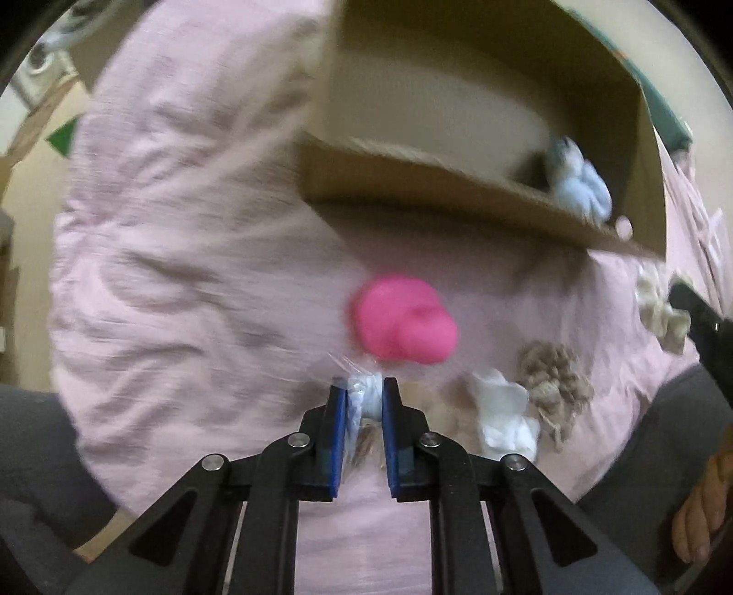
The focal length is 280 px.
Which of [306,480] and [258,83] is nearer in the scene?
[306,480]

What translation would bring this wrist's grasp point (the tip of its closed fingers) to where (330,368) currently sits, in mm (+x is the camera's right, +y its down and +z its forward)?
(-16, -6, 8)

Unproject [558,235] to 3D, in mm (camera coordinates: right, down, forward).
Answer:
(139, -53, 160)

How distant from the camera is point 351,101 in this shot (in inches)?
6.03

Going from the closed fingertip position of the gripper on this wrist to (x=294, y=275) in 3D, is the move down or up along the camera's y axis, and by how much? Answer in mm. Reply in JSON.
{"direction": "up", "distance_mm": 53}

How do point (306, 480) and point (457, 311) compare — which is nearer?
point (306, 480)

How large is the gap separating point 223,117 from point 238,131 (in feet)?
0.069

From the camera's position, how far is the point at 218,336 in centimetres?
13.3

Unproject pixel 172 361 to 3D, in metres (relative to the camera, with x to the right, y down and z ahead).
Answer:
(-0.104, 0.027, 0.128)

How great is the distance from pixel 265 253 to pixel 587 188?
0.725ft

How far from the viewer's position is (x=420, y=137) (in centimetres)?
16.6

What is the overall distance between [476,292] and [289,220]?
12.0 cm

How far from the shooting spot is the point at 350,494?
127 millimetres

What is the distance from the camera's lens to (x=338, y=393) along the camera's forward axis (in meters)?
0.107

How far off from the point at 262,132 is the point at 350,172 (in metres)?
0.113

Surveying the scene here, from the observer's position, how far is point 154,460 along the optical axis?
0.362 ft

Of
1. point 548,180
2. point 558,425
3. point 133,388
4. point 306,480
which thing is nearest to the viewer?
point 306,480

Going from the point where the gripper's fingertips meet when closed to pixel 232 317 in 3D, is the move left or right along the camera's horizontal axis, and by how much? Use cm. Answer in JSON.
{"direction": "left", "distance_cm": 6.5}

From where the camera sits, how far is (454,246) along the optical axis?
16.7 centimetres

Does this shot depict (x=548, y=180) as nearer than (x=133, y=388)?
No

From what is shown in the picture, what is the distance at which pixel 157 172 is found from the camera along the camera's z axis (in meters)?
0.139

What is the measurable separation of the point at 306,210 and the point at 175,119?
0.471 ft

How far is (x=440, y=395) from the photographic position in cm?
15.4

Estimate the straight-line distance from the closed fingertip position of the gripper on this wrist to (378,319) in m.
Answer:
0.032

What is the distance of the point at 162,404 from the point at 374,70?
0.259 metres

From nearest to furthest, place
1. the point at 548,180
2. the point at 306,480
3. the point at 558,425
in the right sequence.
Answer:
the point at 306,480 → the point at 558,425 → the point at 548,180

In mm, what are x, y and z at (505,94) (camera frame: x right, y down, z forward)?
(128, -193, 172)
